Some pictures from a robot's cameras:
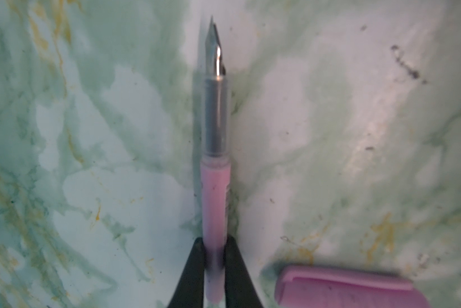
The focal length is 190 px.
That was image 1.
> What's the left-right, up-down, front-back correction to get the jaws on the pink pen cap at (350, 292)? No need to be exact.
6cm right / 0cm down / 2cm back
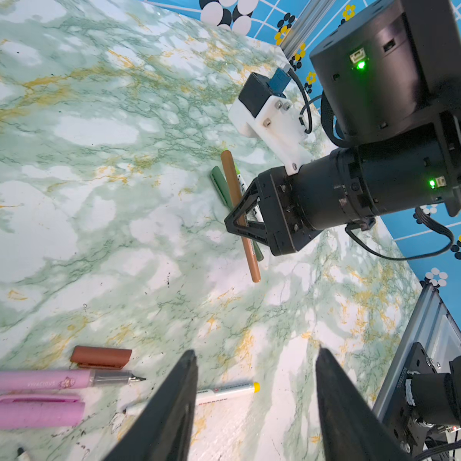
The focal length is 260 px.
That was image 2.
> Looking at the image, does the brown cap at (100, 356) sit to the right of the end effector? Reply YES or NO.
NO
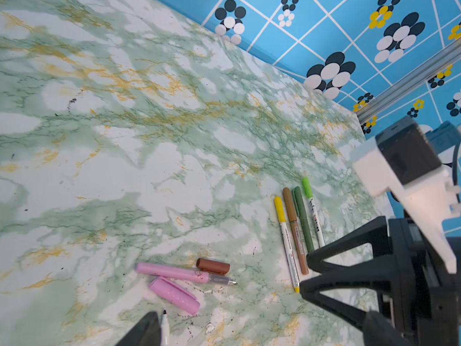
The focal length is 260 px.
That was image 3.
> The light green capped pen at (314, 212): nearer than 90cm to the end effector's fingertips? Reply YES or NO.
YES
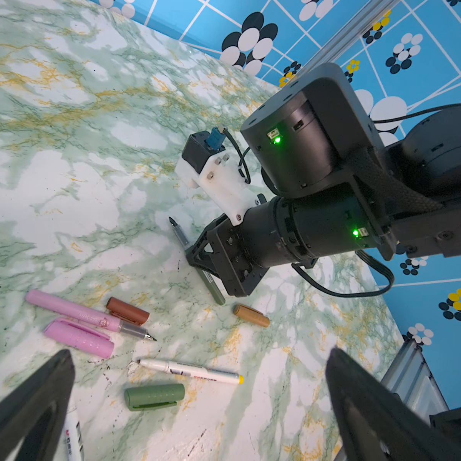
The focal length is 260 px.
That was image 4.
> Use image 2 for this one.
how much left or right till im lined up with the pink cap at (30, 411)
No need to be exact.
15cm left
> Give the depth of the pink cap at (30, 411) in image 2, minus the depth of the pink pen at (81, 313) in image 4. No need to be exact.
-5cm
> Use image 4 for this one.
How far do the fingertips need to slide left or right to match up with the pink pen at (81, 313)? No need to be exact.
10cm left
